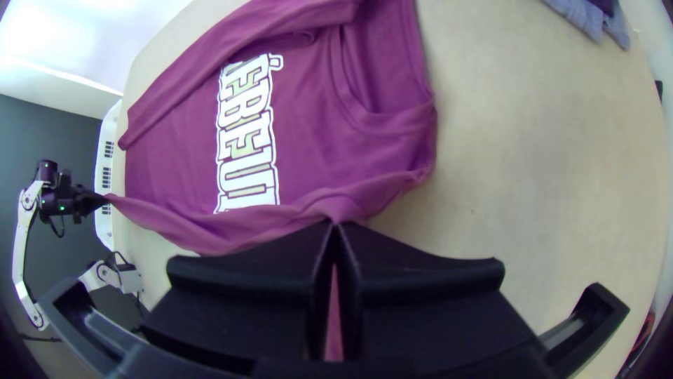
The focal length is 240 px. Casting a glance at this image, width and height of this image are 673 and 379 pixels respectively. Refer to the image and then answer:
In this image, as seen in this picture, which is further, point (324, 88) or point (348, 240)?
point (324, 88)

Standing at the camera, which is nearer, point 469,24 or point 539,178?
point 539,178

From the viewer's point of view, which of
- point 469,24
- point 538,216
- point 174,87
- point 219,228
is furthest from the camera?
point 174,87

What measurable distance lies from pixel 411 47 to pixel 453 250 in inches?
6.68

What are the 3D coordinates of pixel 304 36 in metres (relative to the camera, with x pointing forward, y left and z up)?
(0.235, 0.035, 0.135)

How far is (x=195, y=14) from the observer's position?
37.8 cm

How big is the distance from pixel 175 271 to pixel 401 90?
0.191 metres

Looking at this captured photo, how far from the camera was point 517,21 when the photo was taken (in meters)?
0.146

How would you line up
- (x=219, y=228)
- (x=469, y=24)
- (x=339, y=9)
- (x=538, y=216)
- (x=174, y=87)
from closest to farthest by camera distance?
(x=538, y=216)
(x=469, y=24)
(x=339, y=9)
(x=219, y=228)
(x=174, y=87)

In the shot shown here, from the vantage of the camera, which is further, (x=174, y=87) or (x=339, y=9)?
(x=174, y=87)

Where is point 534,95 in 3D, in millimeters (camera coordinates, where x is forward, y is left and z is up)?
(140, -159, 53)

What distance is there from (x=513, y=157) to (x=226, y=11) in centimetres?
44.2

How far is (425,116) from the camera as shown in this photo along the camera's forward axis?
0.565 ft

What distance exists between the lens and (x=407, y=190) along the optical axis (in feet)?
0.562

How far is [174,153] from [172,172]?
0.030m

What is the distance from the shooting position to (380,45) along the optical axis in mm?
200

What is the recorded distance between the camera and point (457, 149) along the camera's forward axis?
0.165 meters

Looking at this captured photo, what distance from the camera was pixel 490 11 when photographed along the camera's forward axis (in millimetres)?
158

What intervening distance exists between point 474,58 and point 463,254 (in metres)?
0.157

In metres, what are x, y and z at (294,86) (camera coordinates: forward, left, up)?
(0.232, 0.043, 0.074)

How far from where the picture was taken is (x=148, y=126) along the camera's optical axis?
0.380 meters

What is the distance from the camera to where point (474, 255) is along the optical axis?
5.87 inches

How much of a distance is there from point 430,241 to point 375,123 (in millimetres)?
101
